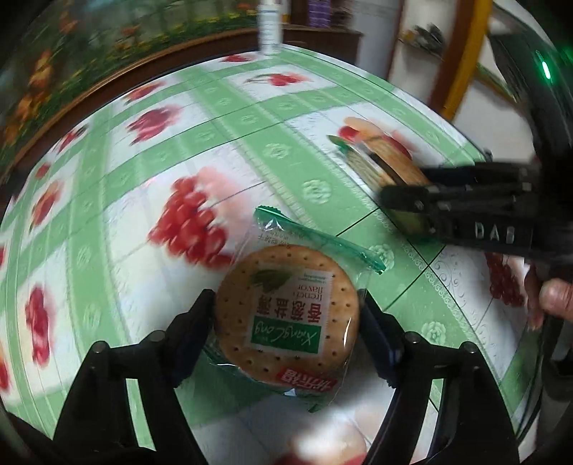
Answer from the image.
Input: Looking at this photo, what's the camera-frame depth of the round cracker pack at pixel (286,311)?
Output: Looks like 101 mm.
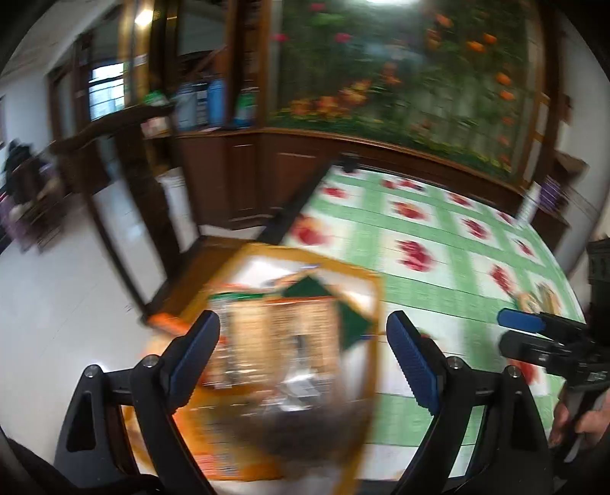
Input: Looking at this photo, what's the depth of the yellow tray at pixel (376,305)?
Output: Looks like 265 mm.
